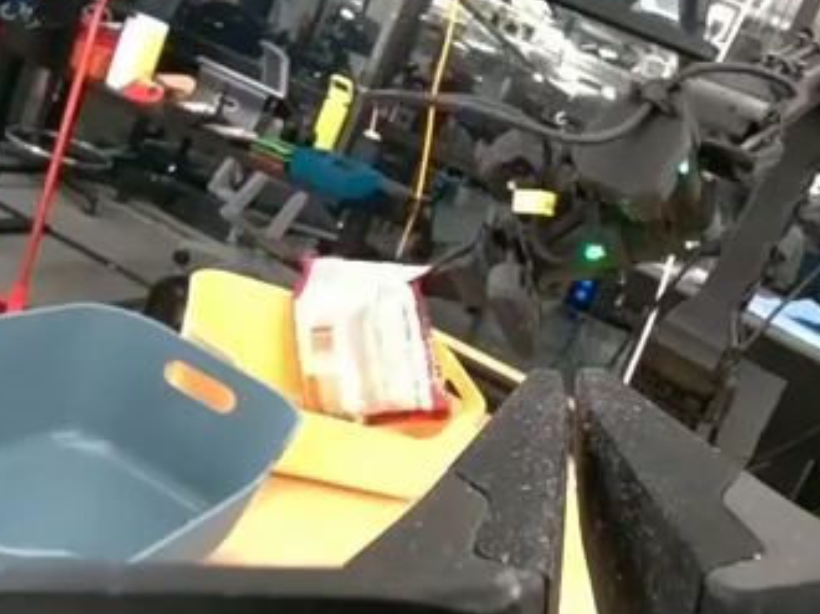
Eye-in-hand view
**If I wanted my jaws lined up with the teal bin at [11, 423], how far would I slide sideways (inches)?**
10.4 inches to the left.

**Is the teal bin at [11, 423] still farther away than 6 inches along the line the tool tip is pointing? (Y/N)**
Y.

**From the hand camera, give the teal bin at [11, 423]'s vertical offset from the gripper centerline. Report lengths in inches.**
6.7 inches down.

